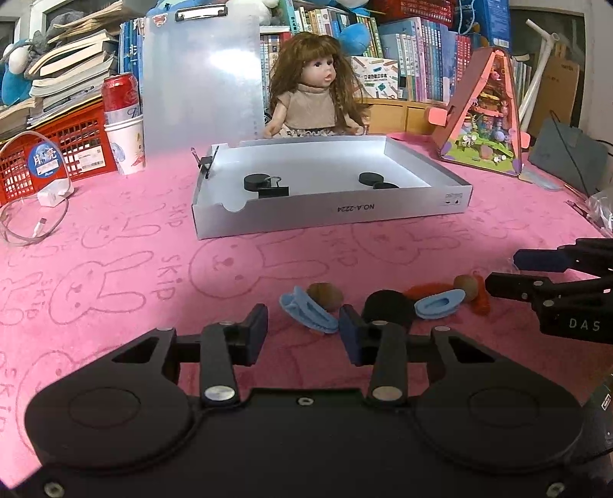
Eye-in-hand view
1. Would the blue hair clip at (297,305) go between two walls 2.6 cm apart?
yes
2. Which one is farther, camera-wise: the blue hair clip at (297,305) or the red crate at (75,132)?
The red crate sits farther back.
